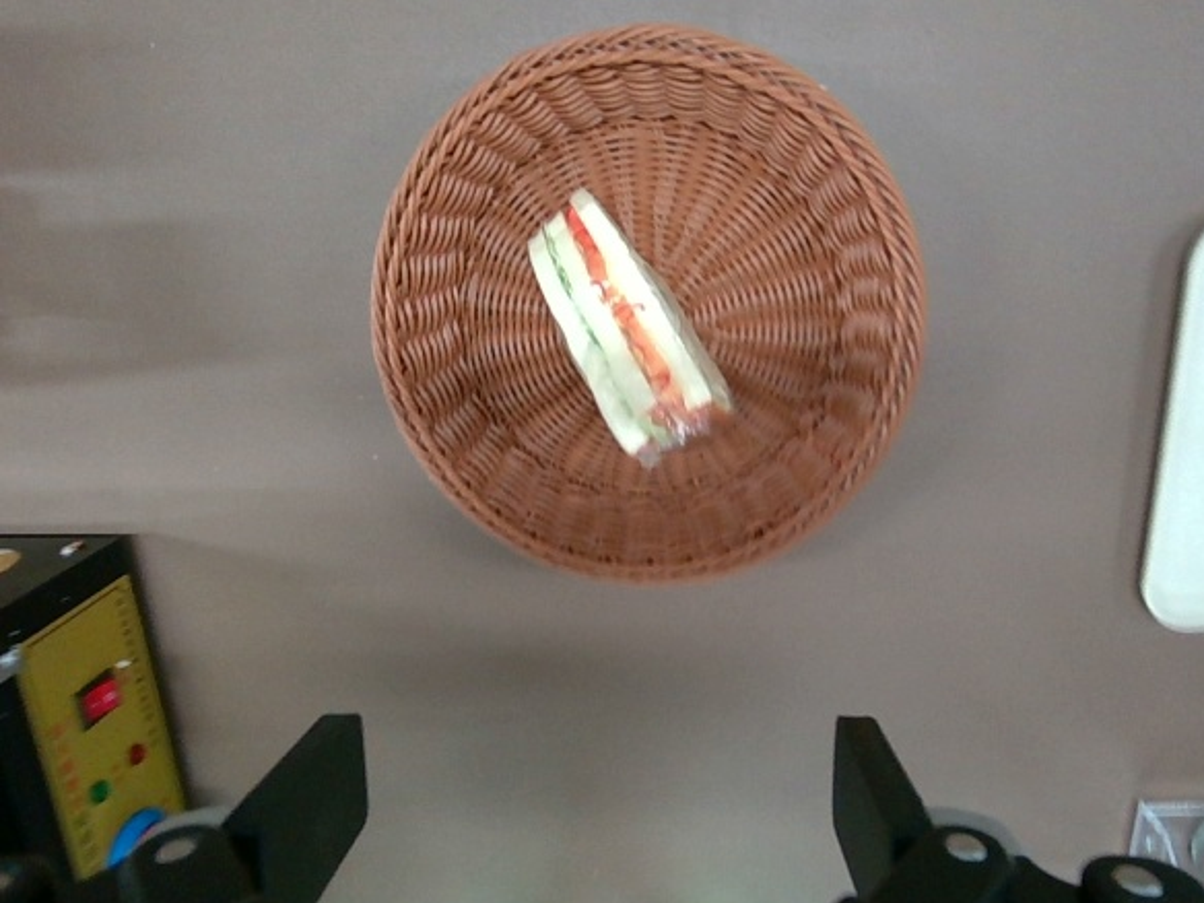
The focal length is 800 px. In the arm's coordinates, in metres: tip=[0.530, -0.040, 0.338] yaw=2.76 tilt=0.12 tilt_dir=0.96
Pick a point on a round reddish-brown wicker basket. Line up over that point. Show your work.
Round reddish-brown wicker basket: pixel (739, 180)
Spot straight below the gripper: (648, 458)
Offset right in the image ≈ 0.046 m
Offset up in the image ≈ 0.126 m
Image right, in the arm's axes = (cos(yaw), sin(yaw)) = (cos(2.76), sin(2.76)) = (-0.928, 0.372)
Image up, in the arm's axes = (-sin(yaw), cos(yaw)) = (-0.372, -0.928)
Move = offset right × image right + offset up × image up = 0.046 × (-0.928, 0.372) + 0.126 × (-0.372, -0.928) = (-0.090, -0.100) m
Target = tip + move = (0.530, -0.040) + (-0.090, -0.100) = (0.440, -0.140) m
Distance to move = √((-0.090)² + (-0.100)²) = 0.135 m
Lined up before moving (within 0.02 m)? 0.135 ≥ 0.02, so no
